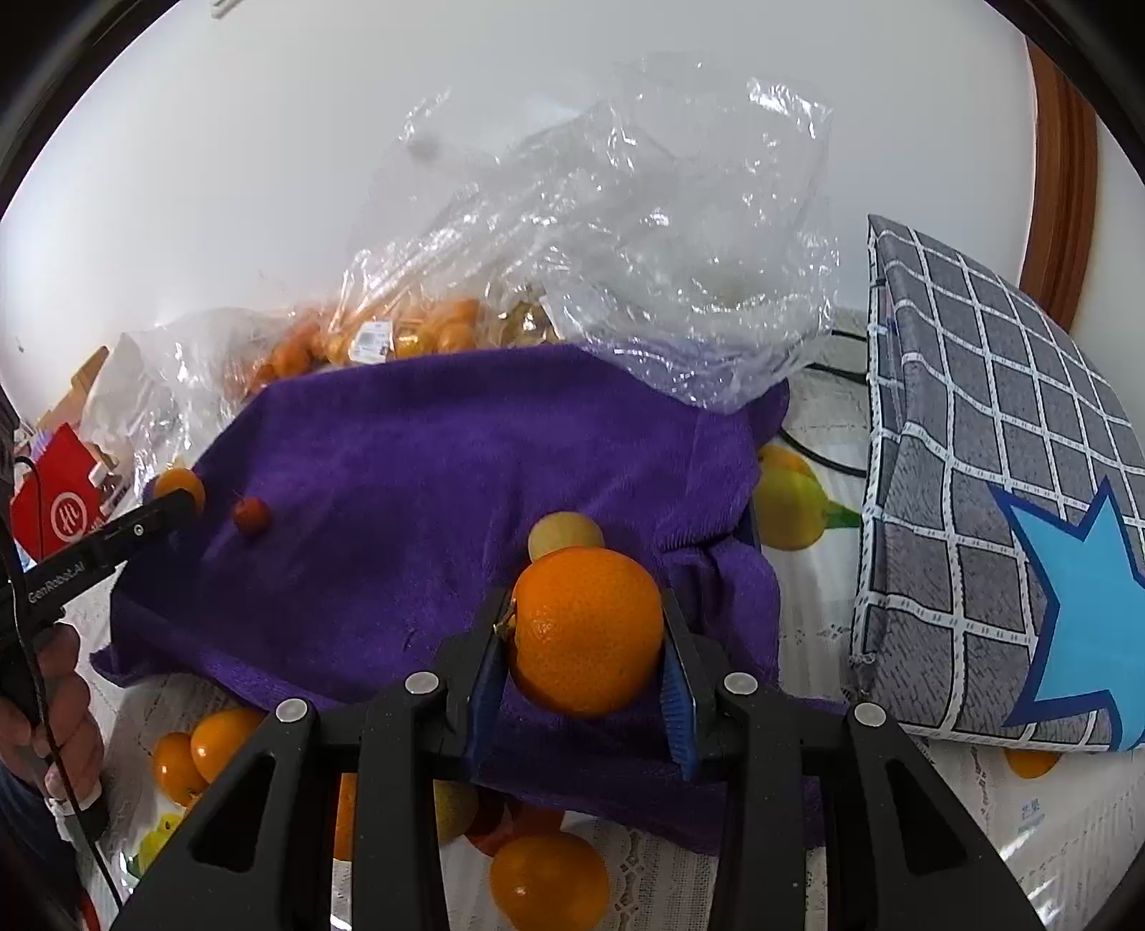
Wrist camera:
The true width of the small orange at pixel <590, 621> is 0.036 m.
The distance separating the yellowish fruit at pixel <566, 528> and the small orange at pixel <590, 621> is roughly 0.055 m.
The distance between the camera and the small orange at pixel <590, 621> comes out to 0.099 m.
Of the purple towel and the yellowish fruit at pixel <566, 528>, the shallower in depth is the yellowish fruit.
